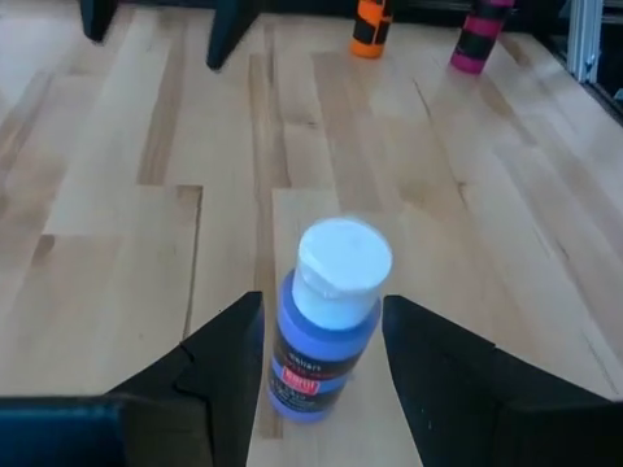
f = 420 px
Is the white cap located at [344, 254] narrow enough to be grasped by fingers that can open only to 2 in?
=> yep
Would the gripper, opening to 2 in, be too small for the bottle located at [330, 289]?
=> nope
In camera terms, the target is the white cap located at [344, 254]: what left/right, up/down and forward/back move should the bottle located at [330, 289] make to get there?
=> right: 0.2 in, up: 0.4 in, forward: 0.2 in
